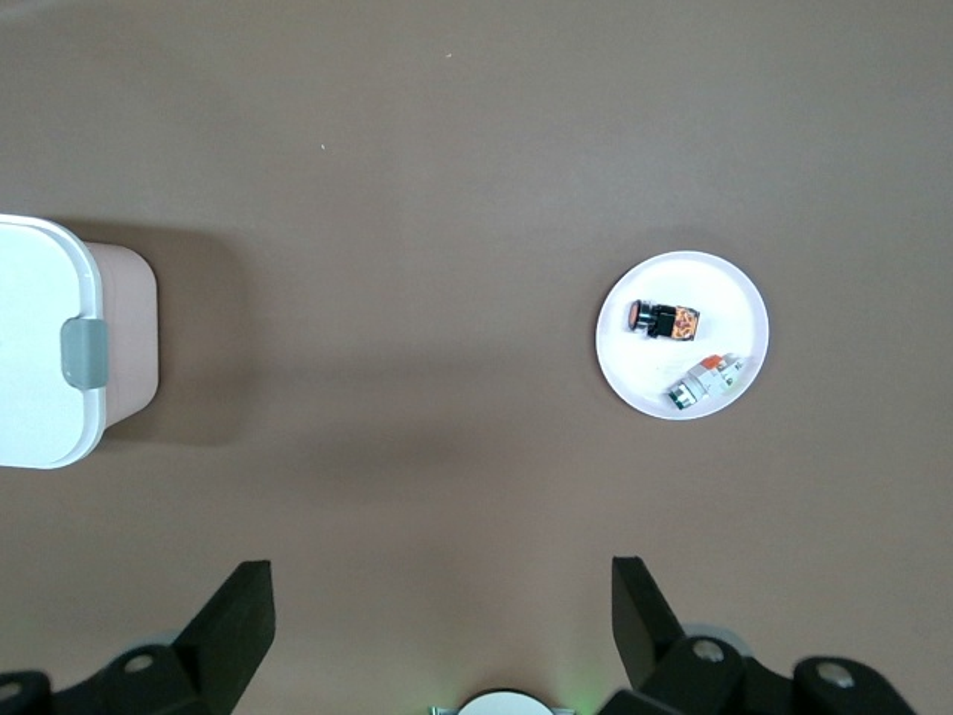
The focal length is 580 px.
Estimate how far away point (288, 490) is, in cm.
70.3
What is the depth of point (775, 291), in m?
0.63
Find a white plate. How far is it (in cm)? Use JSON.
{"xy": [644, 365], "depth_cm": 64.6}
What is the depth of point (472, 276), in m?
0.65
